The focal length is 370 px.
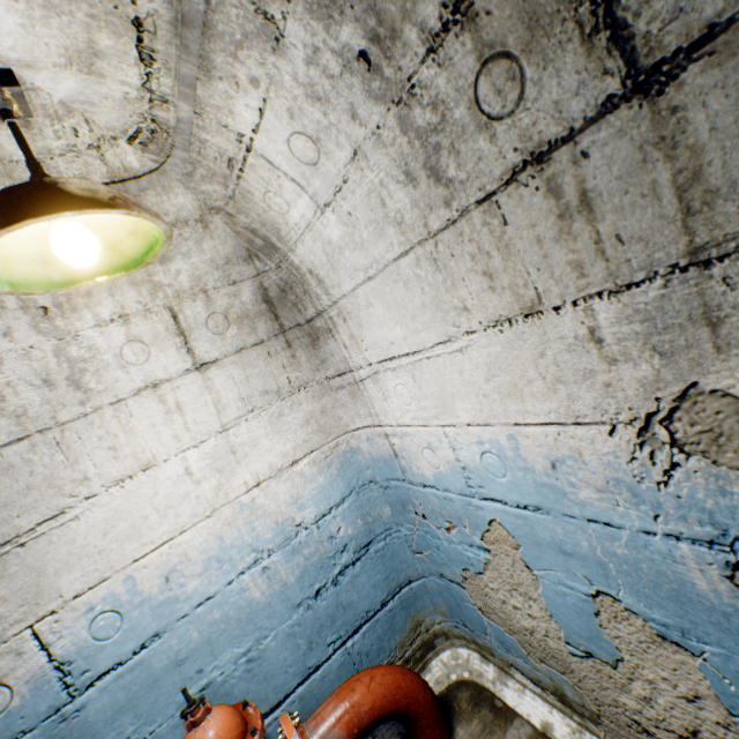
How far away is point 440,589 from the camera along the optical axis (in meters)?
2.19

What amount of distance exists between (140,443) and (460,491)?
145 centimetres

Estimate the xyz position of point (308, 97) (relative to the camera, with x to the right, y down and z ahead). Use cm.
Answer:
(-17, -77, 105)

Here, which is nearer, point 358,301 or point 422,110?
point 422,110

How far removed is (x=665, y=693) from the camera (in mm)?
1186

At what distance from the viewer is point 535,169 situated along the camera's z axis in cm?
84

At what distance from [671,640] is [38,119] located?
2.42 meters

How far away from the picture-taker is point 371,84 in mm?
951

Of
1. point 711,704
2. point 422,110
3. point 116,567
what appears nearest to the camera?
point 422,110

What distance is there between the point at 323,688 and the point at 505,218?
233 centimetres

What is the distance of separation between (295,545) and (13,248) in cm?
167

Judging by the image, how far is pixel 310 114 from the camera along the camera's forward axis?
1.10 metres

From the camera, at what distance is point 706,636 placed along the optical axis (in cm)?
99

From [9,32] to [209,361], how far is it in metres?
1.23

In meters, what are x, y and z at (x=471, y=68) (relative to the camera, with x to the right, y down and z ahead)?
(0.22, -0.65, 0.80)

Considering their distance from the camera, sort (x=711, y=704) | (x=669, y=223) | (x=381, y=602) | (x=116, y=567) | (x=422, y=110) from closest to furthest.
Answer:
(x=669, y=223) < (x=422, y=110) < (x=711, y=704) < (x=116, y=567) < (x=381, y=602)

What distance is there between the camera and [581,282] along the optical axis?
0.87 m

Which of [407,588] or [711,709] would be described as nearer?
[711,709]

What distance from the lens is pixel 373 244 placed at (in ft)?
4.42

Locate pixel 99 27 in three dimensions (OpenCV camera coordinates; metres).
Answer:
(-0.67, -0.86, 0.92)

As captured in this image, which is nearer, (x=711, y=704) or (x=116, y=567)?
(x=711, y=704)

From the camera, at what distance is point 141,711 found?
1546mm

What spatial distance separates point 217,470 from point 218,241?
3.62 feet
